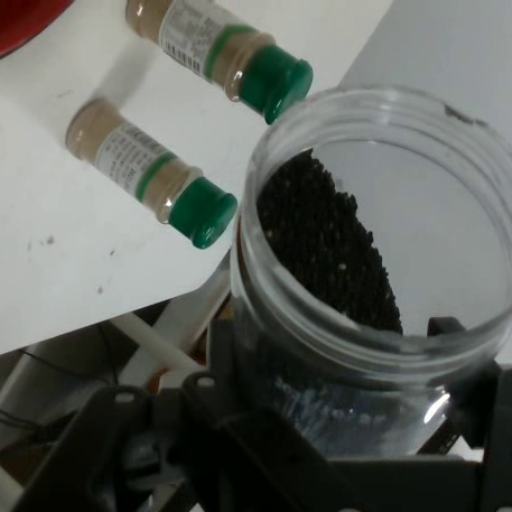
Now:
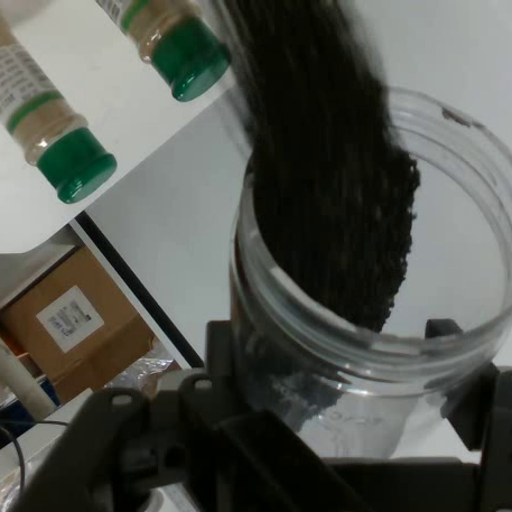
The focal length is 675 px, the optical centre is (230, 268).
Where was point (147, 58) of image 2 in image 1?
[235, 97]
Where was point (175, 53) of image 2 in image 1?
[258, 84]
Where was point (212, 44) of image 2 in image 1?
[288, 65]
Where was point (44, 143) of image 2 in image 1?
[169, 202]
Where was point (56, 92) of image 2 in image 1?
[169, 153]
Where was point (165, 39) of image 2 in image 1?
[246, 75]
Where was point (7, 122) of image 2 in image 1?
[135, 193]
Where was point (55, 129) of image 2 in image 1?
[175, 187]
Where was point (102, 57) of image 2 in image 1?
[207, 100]
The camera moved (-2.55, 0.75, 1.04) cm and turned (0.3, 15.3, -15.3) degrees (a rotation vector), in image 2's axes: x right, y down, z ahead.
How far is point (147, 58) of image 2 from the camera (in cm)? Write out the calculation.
Same point in image 1: (235, 97)
Lens distortion: small
Without the rotation = (235, 97) rotated by (-0.3, -15.3, 15.3) degrees = (100, 80)
Shift in x = 100 - 147 = -47 px
Pixels from centre = 100 - 230 = -130 px
Depth = (focal length * move right - pixels from centre * move ahead) / shift = (675 * (-2.55) - (-130) * 1.04) / (-47) = (-1721.25 - (-135.2)) / (-47) = -1586.05 / (-47) = 33.7 cm
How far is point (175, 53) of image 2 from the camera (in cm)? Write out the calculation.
Same point in image 1: (258, 84)
Lens distortion: small
Without the rotation = (258, 84) rotated by (-0.3, -15.3, 15.3) degrees = (126, 75)
Shift in x = 126 - 175 = -49 px
Pixels from centre = 126 - 230 = -104 px
Depth = (focal length * move right - pixels from centre * move ahead) / shift = (675 * (-2.55) - (-104) * 1.04) / (-49) = (-1721.25 - (-108.16)) / (-49) = -1613.09 / (-49) = 32.9 cm
